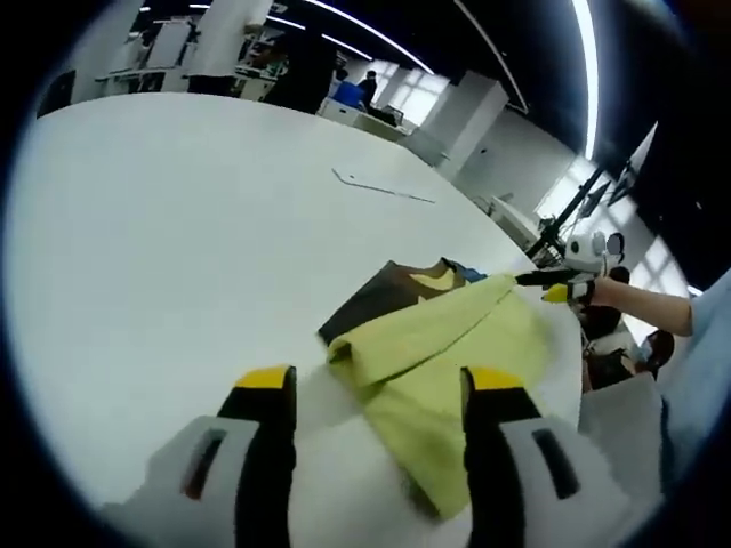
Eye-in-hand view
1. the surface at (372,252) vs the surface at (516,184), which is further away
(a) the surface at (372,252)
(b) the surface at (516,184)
(b)
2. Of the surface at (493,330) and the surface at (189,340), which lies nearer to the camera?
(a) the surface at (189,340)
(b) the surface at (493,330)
(a)
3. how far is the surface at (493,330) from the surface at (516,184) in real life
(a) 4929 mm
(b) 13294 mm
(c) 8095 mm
(a)
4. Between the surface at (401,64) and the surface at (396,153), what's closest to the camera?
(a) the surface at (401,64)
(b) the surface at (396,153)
(b)
